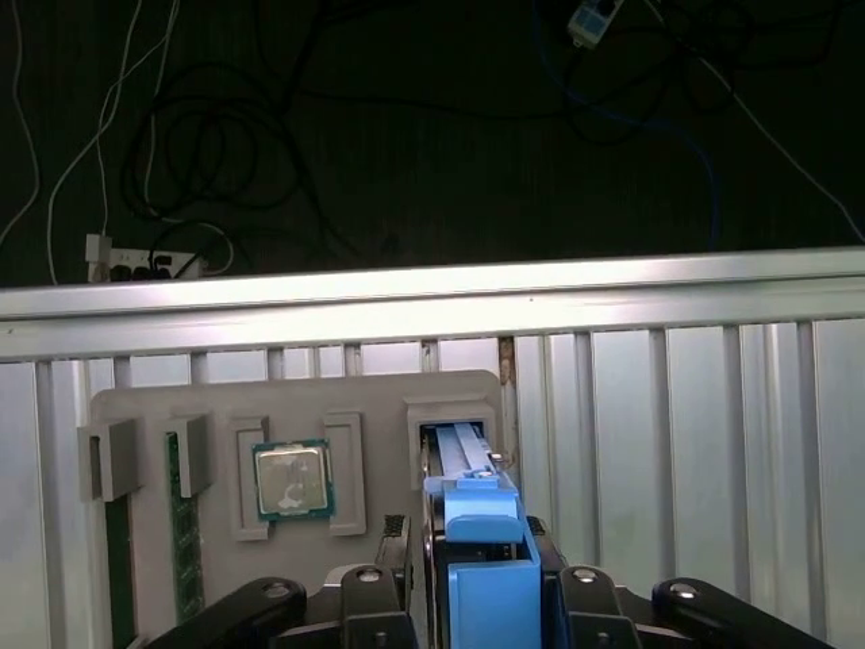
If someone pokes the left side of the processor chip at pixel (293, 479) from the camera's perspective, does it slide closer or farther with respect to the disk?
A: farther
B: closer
B

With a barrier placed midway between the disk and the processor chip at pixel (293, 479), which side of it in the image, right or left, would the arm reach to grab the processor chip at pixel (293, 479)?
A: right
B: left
B

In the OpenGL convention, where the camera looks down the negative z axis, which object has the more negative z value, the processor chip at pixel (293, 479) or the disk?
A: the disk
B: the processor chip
B

